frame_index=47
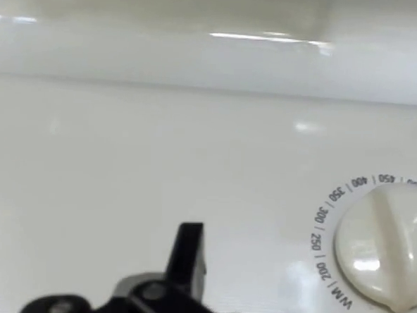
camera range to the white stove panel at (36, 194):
236 mm
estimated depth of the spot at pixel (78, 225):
228 mm
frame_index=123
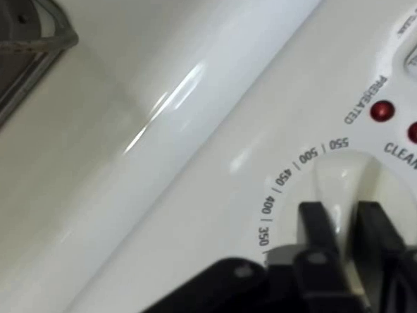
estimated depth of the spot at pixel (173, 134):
373 mm
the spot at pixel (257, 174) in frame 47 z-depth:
241 mm
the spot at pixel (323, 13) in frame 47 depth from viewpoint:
386 mm
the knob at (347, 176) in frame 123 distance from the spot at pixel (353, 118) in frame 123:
32 mm
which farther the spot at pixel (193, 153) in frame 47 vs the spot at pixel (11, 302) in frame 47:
The spot at pixel (193, 153) in frame 47
